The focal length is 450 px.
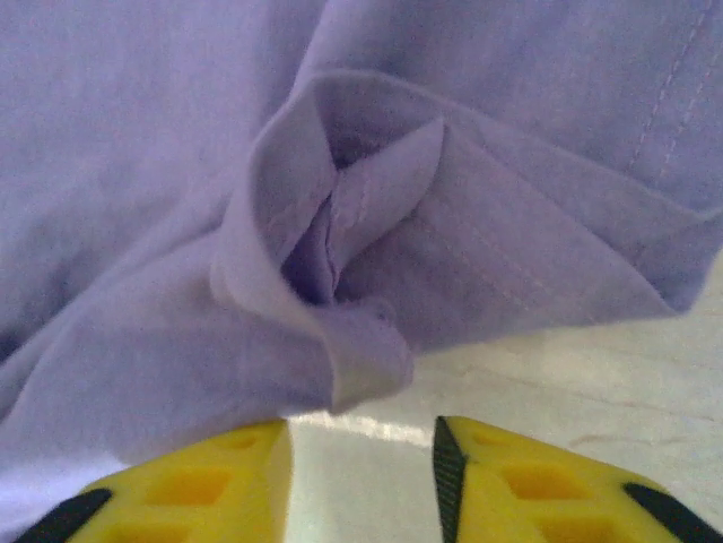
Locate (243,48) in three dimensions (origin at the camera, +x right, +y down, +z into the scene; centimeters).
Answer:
(-2.9, -5.8, 11.3)

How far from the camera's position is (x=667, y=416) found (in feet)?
0.369

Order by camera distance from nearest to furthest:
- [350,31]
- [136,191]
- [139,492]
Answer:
1. [139,492]
2. [350,31]
3. [136,191]

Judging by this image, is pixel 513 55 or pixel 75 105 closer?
pixel 513 55

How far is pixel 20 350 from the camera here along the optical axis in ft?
0.425

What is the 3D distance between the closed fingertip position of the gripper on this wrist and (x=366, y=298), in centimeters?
3.6

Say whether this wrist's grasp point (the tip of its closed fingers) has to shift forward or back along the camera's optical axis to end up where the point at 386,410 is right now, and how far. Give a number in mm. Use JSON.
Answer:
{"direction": "forward", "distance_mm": 35}

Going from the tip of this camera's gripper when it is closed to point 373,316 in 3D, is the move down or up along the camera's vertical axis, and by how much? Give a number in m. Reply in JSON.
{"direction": "up", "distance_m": 0.025}

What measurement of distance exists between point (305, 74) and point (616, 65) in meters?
0.071

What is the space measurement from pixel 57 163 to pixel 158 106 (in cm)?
3.7

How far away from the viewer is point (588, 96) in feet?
0.333

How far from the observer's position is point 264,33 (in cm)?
11.1

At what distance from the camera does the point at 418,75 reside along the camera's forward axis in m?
0.104

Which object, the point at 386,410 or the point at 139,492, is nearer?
the point at 139,492

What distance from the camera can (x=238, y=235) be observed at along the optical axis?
0.284ft

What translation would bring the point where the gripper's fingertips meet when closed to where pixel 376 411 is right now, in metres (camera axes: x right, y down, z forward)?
(0.004, 0.005, 0.036)

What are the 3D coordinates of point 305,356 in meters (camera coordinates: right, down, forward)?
(-0.011, 0.018, 0.093)

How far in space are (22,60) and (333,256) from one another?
0.365ft

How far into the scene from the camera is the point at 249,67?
11.3cm

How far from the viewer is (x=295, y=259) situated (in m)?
0.104

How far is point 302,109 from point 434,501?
114 millimetres

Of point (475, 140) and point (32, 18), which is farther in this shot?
point (32, 18)

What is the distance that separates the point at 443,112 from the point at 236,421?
8.2cm

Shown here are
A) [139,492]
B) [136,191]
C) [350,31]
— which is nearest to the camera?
[139,492]

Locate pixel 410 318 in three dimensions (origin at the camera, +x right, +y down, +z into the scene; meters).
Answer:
(0.014, 0.012, 0.116)

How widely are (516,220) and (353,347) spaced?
0.167ft

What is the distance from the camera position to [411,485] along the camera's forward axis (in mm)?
132
